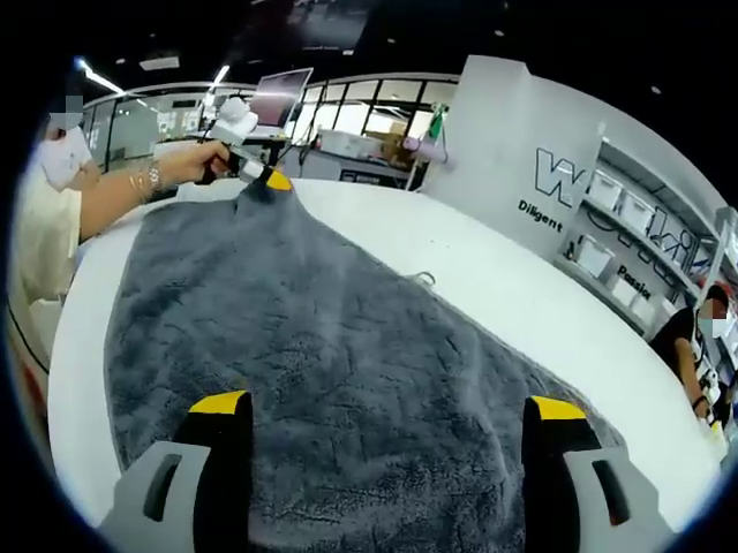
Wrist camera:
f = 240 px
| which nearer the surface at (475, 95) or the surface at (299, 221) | the surface at (299, 221) |
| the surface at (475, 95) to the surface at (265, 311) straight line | 3080 mm |
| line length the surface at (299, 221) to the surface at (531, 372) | 348 mm |
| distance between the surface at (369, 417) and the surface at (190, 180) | 418 mm |
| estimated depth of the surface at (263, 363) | 137 mm |
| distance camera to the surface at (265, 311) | 175 mm |
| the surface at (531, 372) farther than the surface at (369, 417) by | 71 mm |
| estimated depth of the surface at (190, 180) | 274 mm |
